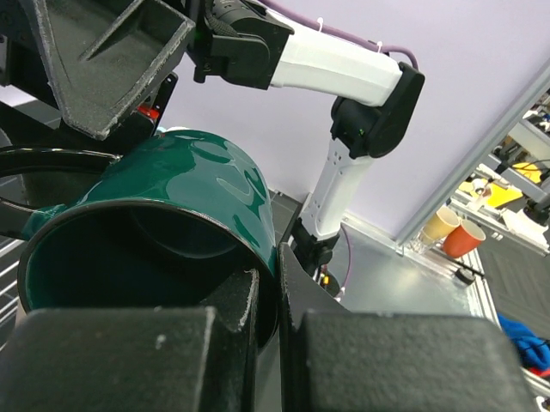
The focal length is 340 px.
Relative to the camera, is pixel <236, 64> nearer than pixel <464, 69>? yes
Depth reading at pixel <14, 320>? No need to be exact. 46 centimetres
how much further is pixel <494, 181> than pixel <145, 296> from the cam
No need to be exact. 109 centimetres
For this image, is the camera closer to pixel <368, 275> or not, when compared with pixel <525, 229>? yes
How far is it from pixel <14, 320> over to pixel <368, 275>? No need to be exact. 69 centimetres
